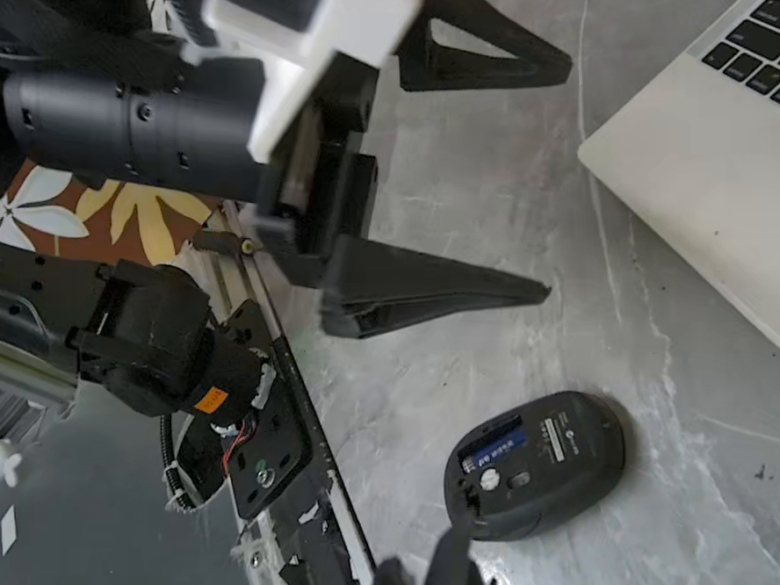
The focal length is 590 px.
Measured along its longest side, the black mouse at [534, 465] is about 0.100 meters.
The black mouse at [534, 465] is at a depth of 0.296 meters.
